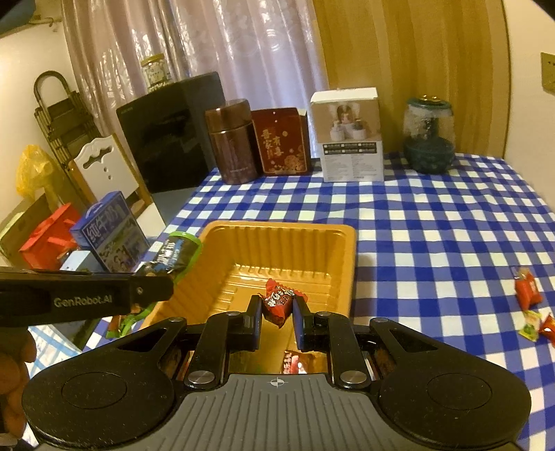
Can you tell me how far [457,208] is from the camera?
40.0 cm

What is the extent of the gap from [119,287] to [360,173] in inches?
20.01

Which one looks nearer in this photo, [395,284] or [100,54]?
[395,284]

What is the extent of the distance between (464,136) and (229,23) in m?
1.342

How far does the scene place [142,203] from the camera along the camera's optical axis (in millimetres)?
1475

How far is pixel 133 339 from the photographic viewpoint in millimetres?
72

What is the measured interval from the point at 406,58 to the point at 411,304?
54.1 centimetres

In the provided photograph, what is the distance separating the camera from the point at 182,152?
0.814 metres

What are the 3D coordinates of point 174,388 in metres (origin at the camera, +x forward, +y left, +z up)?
(0.052, 0.025, -0.036)

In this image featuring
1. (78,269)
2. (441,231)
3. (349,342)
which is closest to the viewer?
(349,342)

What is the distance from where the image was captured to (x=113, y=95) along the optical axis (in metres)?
1.430

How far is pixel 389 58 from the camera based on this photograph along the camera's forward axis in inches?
17.63

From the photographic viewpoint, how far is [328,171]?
0.545 metres

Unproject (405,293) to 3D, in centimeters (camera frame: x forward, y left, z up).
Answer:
(30.2, -16.6, -6.8)

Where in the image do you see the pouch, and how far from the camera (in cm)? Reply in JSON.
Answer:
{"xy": [177, 252], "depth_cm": 21.1}

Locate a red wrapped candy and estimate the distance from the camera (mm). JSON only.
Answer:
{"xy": [277, 302], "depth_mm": 140}

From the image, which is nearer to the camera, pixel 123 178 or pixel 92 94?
pixel 123 178

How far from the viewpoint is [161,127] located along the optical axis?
0.761 metres

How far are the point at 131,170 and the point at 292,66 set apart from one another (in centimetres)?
110.6
